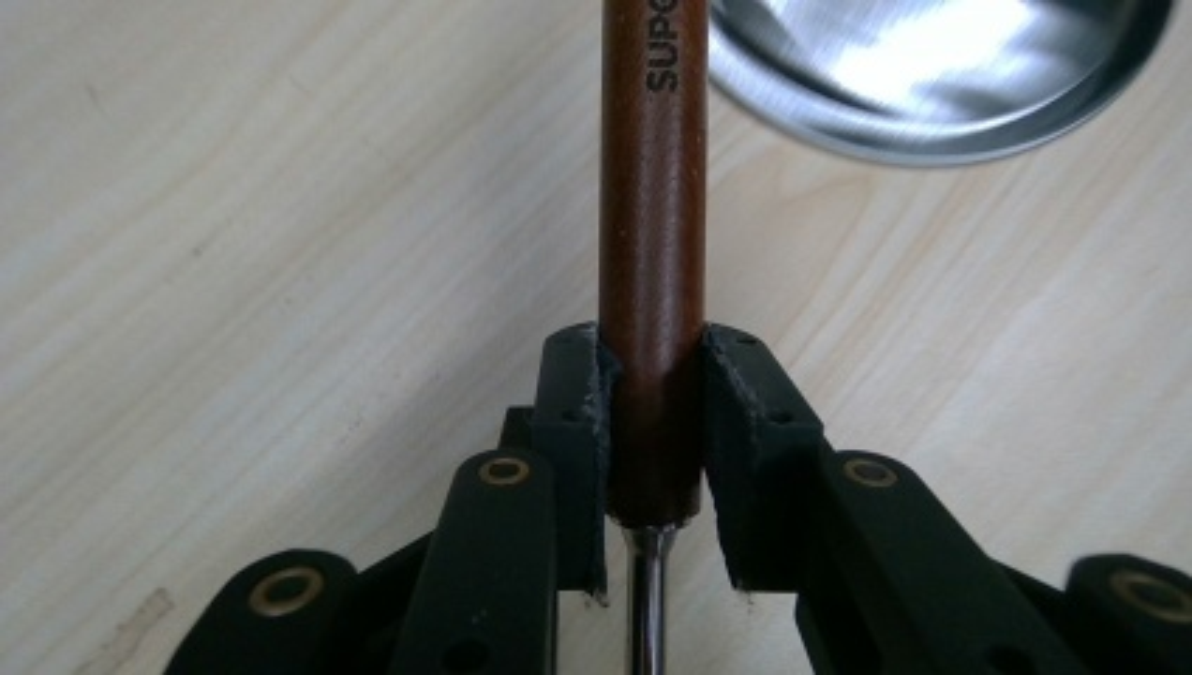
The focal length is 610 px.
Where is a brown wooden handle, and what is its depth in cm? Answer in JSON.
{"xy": [656, 29], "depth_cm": 9.1}
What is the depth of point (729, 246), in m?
0.15
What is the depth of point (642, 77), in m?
0.09
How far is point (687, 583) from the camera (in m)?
0.13
